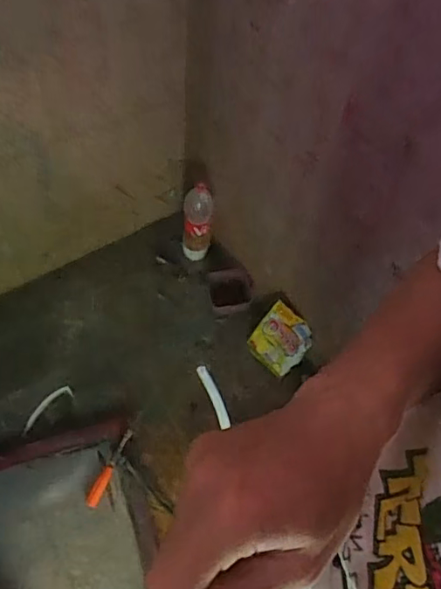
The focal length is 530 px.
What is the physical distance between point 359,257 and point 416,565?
31.78 inches

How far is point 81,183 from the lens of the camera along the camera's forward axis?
144.2cm

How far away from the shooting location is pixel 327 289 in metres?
1.27

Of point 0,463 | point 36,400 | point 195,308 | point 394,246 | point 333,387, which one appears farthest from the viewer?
point 195,308

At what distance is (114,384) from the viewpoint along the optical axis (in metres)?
1.48

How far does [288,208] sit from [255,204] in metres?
0.15

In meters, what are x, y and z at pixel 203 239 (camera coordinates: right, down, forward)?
(-0.051, -0.168, 1.595)

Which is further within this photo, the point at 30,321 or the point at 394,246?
the point at 30,321

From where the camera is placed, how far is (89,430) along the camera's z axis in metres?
1.38

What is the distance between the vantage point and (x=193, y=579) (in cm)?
22.5

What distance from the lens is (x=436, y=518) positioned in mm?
337

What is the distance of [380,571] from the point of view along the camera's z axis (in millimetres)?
359

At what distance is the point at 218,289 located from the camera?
148.7 centimetres

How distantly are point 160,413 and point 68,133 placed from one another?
0.77 metres

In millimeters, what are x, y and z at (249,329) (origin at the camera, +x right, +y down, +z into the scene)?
(82, 98, 1511)

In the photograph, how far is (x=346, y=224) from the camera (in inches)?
40.85

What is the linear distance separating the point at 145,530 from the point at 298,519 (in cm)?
116.4

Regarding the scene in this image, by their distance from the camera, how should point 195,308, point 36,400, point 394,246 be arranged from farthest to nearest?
point 195,308
point 36,400
point 394,246

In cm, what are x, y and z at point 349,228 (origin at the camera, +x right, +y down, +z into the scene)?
(25.2, -12.9, 104.3)

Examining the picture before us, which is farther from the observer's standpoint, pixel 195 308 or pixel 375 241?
pixel 195 308

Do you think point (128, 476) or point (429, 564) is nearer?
point (429, 564)

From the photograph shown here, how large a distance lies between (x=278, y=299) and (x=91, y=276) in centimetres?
57.6

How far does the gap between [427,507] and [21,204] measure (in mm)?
1288
